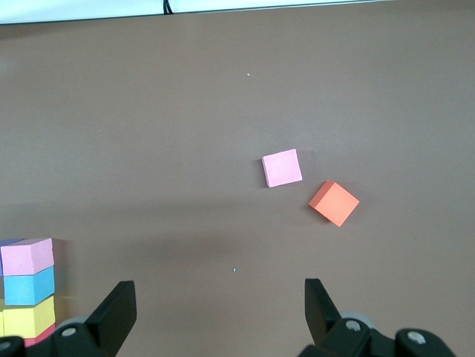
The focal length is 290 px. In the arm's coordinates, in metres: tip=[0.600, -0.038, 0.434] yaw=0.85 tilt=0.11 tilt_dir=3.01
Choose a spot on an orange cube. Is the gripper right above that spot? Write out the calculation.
Orange cube: at (334, 204)
Where the gripper would land: (245, 203)
Offset right in the image ≈ 0.168 m
Offset up in the image ≈ 0.005 m
Image right, in the arm's axes = (cos(yaw), sin(yaw)) = (cos(0.85), sin(0.85)) = (0.660, 0.751)
Image up, in the arm's axes = (-sin(yaw), cos(yaw)) = (-0.751, 0.660)
Move = offset right * image right + offset up * image up = 0.168 * (0.660, 0.751) + 0.005 * (-0.751, 0.660) = (0.107, 0.129) m
Goal = tip + move = (0.600, -0.038) + (0.107, 0.129) = (0.707, 0.091) m
Distance to move = sqrt(0.107^2 + 0.129^2) = 0.168 m
Lined up (within 0.02 m)? 0.168 >= 0.02, so no
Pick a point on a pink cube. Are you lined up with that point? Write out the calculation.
Pink cube: at (283, 168)
Where the gripper would land: (245, 203)
Offset right in the image ≈ 0.073 m
Offset up in the image ≈ 0.072 m
Image right, in the arm's axes = (cos(yaw), sin(yaw)) = (cos(0.85), sin(0.85)) = (0.660, 0.751)
Image up, in the arm's axes = (-sin(yaw), cos(yaw)) = (-0.751, 0.660)
Move = offset right * image right + offset up * image up = 0.073 * (0.660, 0.751) + 0.072 * (-0.751, 0.660) = (-0.006, 0.102) m
Goal = tip + move = (0.600, -0.038) + (-0.006, 0.102) = (0.594, 0.064) m
Distance to move = sqrt((-0.006)^2 + 0.102^2) = 0.102 m
Lined up (within 0.02 m)? 0.102 >= 0.02, so no
